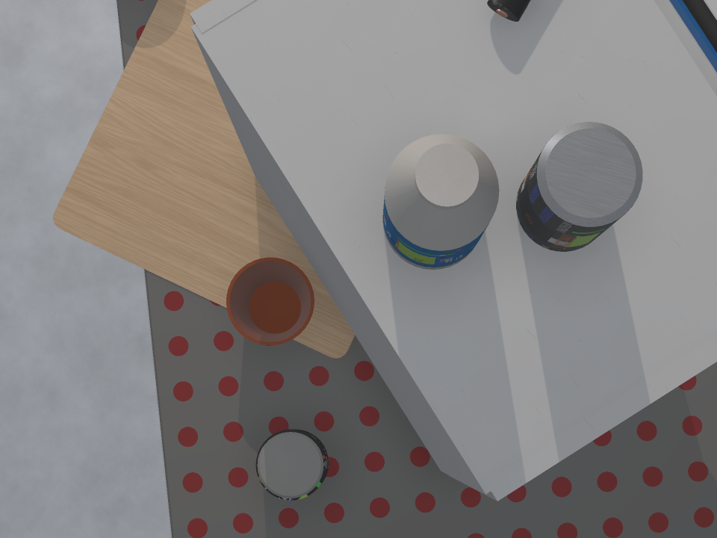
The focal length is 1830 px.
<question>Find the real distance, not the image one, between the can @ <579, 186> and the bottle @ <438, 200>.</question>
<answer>0.3 feet</answer>
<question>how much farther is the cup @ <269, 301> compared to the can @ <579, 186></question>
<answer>2.4 feet</answer>
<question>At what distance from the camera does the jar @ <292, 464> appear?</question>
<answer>5.0 feet</answer>
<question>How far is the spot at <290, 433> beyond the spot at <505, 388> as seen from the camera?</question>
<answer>1.6 feet</answer>
